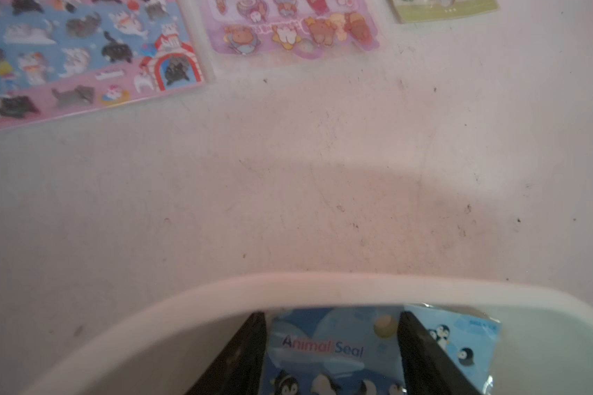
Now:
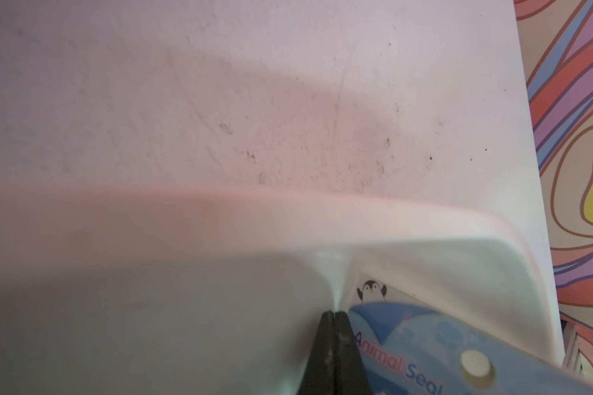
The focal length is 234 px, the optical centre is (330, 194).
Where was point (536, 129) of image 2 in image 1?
out of view
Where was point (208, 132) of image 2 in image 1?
[330, 211]
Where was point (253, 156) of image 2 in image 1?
[357, 226]
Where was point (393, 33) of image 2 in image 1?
[467, 115]
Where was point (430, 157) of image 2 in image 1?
[518, 220]
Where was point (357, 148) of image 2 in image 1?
[439, 215]
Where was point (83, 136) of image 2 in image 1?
[269, 219]
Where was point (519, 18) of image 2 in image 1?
out of view
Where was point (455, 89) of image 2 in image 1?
[542, 150]
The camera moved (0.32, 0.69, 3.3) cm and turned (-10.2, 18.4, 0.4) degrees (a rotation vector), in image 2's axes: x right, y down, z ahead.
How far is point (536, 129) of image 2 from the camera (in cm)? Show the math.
In image 1: out of view, so can't triangulate
Depth by eye ≈ 32.0 cm
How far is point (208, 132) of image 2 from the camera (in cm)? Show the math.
In image 1: (330, 211)
Lens distortion: small
Corrected for the turn = (330, 211) rotated by (10.2, -18.4, -0.4) degrees = (252, 169)
Shift in x = 252 - 208 = 44 px
Pixels from centre = 252 - 330 = -78 px
Depth = (focal length · move right - pixels from centre · move ahead) / shift = (234 · 0.32 - (-78) · 3.3) / 44 = (74.88 - (-257.4)) / 44 = 332.28 / 44 = 7.6 cm
